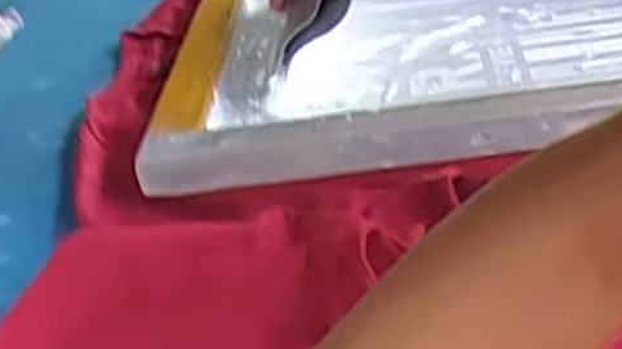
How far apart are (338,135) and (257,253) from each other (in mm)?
130

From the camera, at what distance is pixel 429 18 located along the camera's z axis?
886 mm

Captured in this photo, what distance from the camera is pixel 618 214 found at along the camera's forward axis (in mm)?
296

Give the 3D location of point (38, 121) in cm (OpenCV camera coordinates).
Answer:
(-23.9, -4.7, 84.5)

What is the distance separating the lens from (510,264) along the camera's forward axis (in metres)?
0.316

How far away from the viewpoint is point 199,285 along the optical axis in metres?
0.572

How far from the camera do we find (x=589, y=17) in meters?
0.828

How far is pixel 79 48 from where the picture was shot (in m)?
1.065

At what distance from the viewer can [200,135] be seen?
676mm

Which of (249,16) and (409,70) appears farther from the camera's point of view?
(249,16)

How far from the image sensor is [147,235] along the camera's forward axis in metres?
0.592

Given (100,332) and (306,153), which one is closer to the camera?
(100,332)

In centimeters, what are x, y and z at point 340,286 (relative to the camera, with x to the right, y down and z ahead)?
(1.7, 6.3, 51.3)

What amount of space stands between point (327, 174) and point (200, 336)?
0.181 metres

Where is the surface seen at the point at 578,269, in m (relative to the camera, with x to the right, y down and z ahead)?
(0.094, 0.034, 0.309)

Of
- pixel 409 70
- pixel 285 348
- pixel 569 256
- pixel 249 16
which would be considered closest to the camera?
pixel 569 256

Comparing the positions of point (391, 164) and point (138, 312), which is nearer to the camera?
point (138, 312)

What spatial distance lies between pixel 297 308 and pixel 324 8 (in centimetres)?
29.4

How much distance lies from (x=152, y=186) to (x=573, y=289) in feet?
1.392

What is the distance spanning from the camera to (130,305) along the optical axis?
0.569 metres

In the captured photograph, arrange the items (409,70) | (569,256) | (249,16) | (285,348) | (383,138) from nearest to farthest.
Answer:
(569,256), (285,348), (383,138), (409,70), (249,16)

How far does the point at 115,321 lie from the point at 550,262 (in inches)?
12.97

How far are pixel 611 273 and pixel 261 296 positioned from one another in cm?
27.9
